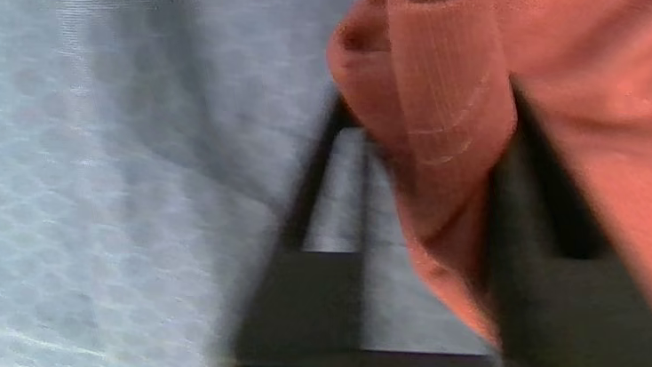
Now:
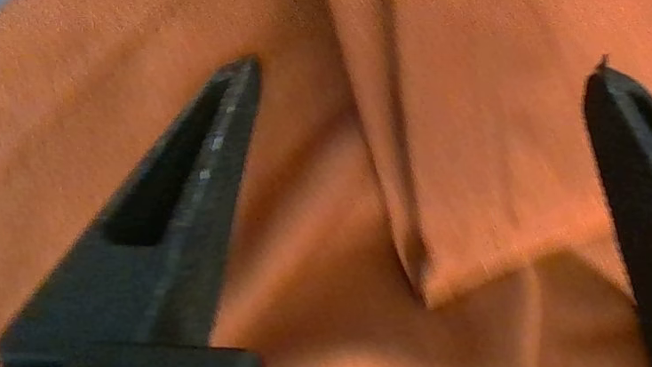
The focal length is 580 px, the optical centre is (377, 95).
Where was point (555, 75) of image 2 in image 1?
out of view
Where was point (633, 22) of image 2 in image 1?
out of view
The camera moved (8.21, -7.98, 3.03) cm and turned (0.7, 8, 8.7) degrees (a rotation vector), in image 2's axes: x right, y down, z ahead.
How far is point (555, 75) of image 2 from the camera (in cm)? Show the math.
Same point in image 1: out of view, so can't triangulate
Estimated depth: about 15.0 cm
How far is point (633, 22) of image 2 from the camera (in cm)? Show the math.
Same point in image 1: out of view, so can't triangulate
Estimated depth: about 16.0 cm
